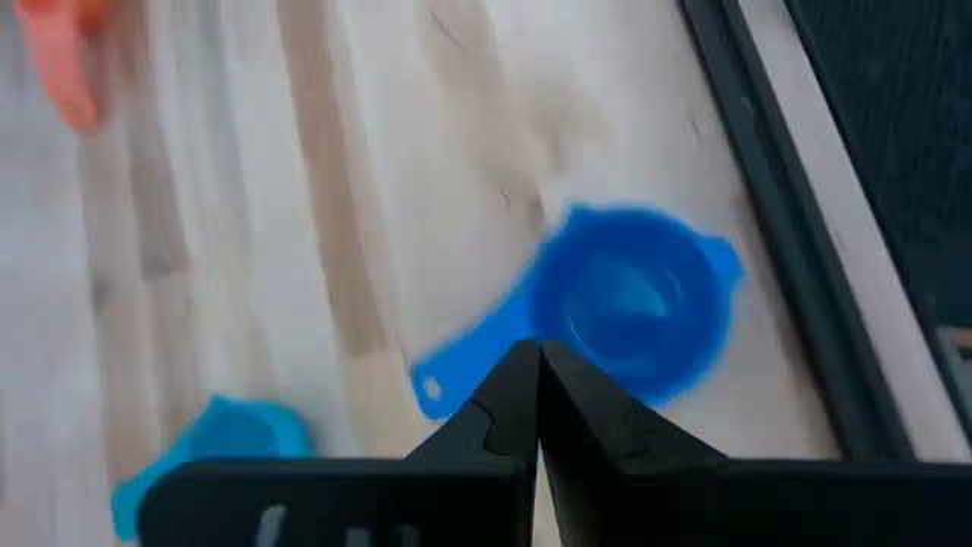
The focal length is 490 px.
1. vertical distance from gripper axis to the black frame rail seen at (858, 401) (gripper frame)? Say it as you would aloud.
Sixty-three millimetres down.
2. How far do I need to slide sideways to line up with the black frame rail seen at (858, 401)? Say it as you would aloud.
One hundred thirty-nine millimetres to the right.
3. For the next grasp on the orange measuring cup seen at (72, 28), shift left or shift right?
Left.
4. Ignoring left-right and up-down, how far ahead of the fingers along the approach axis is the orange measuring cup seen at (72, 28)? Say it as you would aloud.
Two hundred ninety-three millimetres.
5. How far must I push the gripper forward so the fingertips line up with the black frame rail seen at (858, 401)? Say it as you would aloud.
Seventy-three millimetres.
